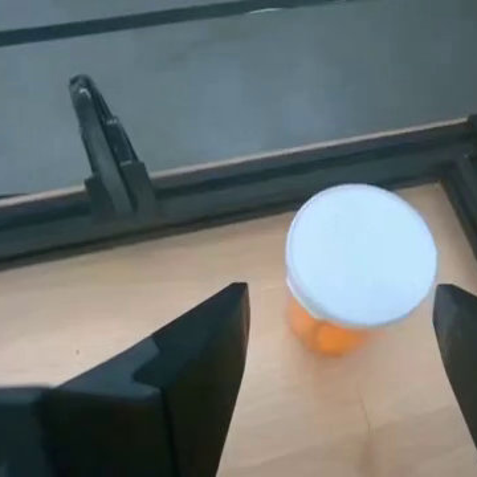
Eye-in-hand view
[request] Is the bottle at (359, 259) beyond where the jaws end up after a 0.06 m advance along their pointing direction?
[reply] no
